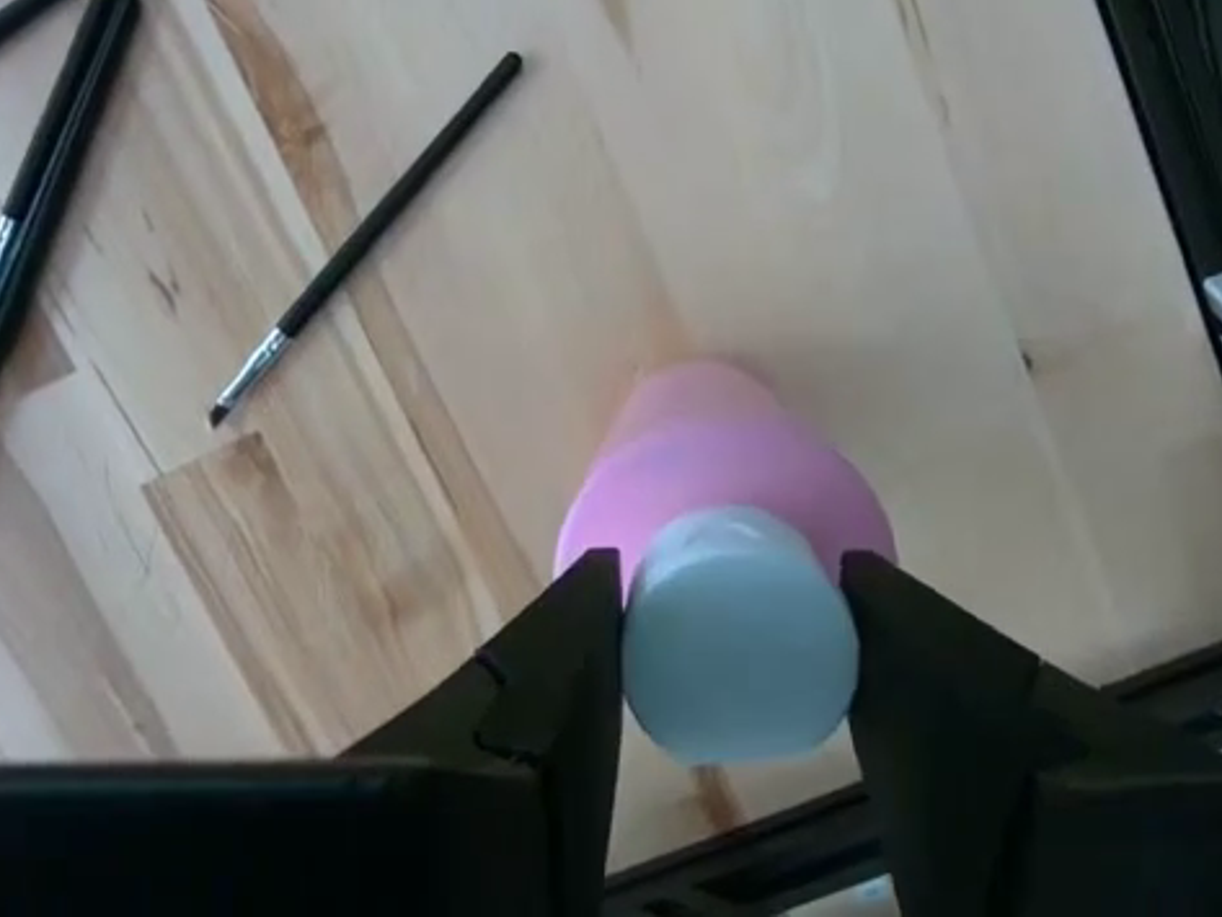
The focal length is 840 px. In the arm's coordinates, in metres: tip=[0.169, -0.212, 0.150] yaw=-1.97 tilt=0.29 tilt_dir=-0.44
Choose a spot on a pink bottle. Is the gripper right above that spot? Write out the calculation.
Pink bottle: pixel (722, 517)
Spot straight below the gripper: (729, 605)
Offset right in the image: about -0.001 m
Offset up in the image: about 0.013 m
Image right, in the arm's axes = (cos(yaw), sin(yaw)) = (cos(-1.97), sin(-1.97)) = (-0.389, -0.921)
Image up, in the arm's axes = (-sin(yaw), cos(yaw)) = (0.921, -0.389)
Move = offset right * image right + offset up * image up = -0.001 * (-0.389, -0.921) + 0.013 * (0.921, -0.389) = (0.012, -0.004) m
Target = tip + move = (0.169, -0.212) + (0.012, -0.004) = (0.181, -0.216) m
Distance to move = sqrt(0.012^2 + (-0.004)^2) = 0.013 m
Lined up (within 0.02 m)? 0.013 < 0.02, so yes
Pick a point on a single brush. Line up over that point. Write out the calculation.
Single brush: pixel (362, 238)
Spot straight below the gripper: (729, 605)
Offset right in the image: about -0.094 m
Offset up in the image: about 0.076 m
Image right, in the arm's axes = (cos(yaw), sin(yaw)) = (cos(-1.97), sin(-1.97)) = (-0.389, -0.921)
Image up, in the arm's axes = (-sin(yaw), cos(yaw)) = (0.921, -0.389)
Move = offset right * image right + offset up * image up = -0.094 * (-0.389, -0.921) + 0.076 * (0.921, -0.389) = (0.107, 0.057) m
Target = tip + move = (0.169, -0.212) + (0.107, 0.057) = (0.276, -0.155) m
Distance to move = sqrt(0.107^2 + 0.057^2) = 0.121 m
Already lined up (within 0.02 m)? 0.121 >= 0.02, so no
